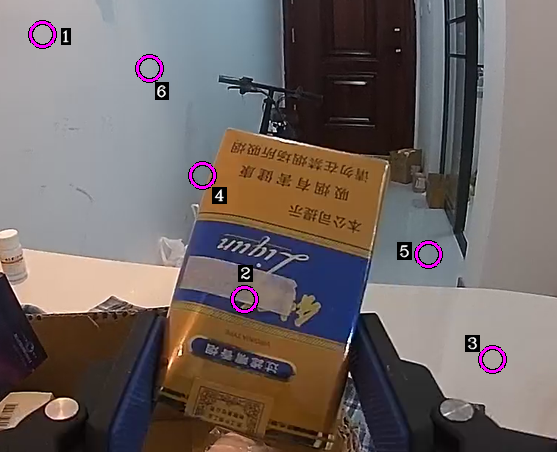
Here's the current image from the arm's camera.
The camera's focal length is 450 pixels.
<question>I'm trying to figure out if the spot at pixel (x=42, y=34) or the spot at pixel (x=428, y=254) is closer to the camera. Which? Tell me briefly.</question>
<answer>The nearer one is the spot at pixel (x=42, y=34).</answer>
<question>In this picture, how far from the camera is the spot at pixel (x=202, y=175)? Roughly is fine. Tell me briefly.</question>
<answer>It's about 7 ft away.</answer>
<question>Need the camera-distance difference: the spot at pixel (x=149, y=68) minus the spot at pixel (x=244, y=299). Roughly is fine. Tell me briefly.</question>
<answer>Estimated 5 ft.</answer>
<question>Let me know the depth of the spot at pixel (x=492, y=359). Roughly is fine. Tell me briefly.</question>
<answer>Somewhere near 1 ft.</answer>
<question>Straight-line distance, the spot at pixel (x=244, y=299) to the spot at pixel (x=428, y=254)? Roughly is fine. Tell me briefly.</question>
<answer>Straight line: 8 ft.</answer>
